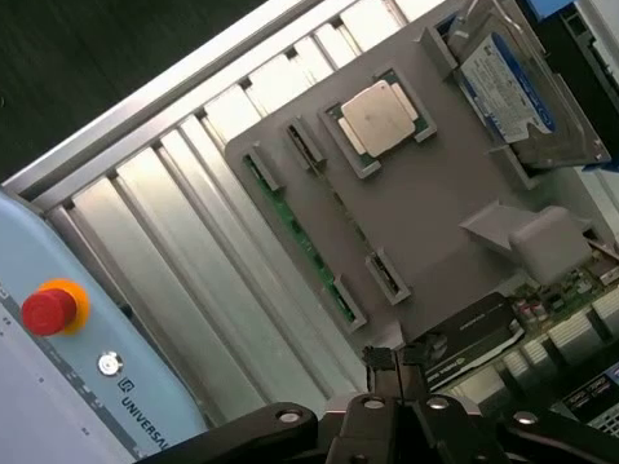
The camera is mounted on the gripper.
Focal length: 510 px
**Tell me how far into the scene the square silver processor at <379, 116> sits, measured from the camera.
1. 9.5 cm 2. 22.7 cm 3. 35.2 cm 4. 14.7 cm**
3.

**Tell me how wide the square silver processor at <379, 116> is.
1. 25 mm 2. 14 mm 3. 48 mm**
3.

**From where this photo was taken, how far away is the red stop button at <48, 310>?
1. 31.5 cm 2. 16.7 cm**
1.

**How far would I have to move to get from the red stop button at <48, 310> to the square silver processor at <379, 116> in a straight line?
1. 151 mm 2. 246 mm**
2.

